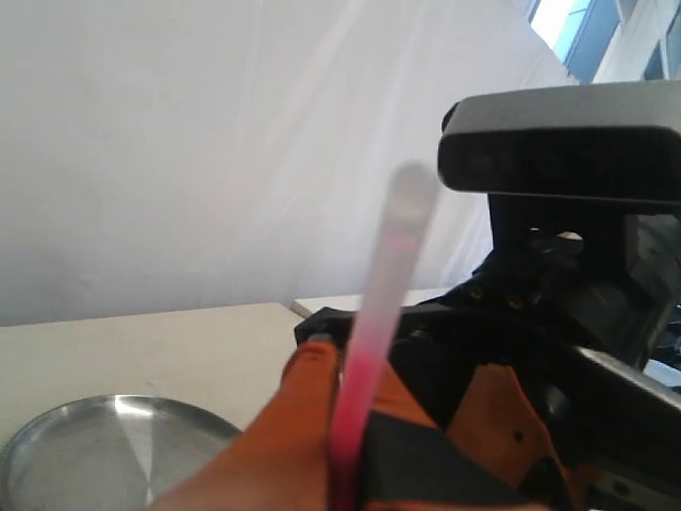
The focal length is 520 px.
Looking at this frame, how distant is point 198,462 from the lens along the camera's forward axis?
0.582 meters

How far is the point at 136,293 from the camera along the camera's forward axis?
970 mm

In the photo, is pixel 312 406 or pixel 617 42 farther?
pixel 617 42

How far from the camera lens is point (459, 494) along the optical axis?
6.2 centimetres

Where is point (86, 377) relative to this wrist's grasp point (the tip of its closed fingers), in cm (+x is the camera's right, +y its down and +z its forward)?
(-32.0, 15.1, 54.6)

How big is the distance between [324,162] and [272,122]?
0.187 m

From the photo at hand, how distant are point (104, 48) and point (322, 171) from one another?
0.537 meters

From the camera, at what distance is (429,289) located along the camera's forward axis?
71.03 inches

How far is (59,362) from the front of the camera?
0.677 metres

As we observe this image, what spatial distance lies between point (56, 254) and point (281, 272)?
495mm

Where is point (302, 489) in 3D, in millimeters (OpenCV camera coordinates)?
(-4, 30, 62)

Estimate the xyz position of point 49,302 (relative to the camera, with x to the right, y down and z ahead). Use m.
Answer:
(-0.474, 0.116, 0.864)

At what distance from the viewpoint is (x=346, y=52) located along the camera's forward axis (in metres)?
1.099

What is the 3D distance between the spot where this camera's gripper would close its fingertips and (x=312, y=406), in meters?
0.036

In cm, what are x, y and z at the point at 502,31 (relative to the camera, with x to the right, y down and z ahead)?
(47.0, -57.7, 151.9)

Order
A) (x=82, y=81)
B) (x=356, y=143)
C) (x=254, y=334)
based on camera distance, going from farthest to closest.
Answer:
(x=356, y=143) → (x=254, y=334) → (x=82, y=81)

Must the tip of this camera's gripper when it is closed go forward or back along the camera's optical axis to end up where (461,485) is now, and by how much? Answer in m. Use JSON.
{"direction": "back", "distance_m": 0.056}

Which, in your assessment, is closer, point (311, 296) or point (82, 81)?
point (82, 81)

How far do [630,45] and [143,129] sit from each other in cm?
368.7

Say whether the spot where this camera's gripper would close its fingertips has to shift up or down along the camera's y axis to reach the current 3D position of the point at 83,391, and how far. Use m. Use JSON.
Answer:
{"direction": "down", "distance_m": 0.160}

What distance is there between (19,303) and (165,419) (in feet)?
1.227

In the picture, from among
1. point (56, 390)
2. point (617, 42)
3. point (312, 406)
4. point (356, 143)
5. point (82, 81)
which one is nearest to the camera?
point (312, 406)

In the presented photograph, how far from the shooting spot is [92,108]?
30.73 inches

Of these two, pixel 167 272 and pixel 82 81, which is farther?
pixel 167 272

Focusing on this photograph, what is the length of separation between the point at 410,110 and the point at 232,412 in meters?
0.897

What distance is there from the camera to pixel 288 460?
0.227ft

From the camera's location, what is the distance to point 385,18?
115.1cm
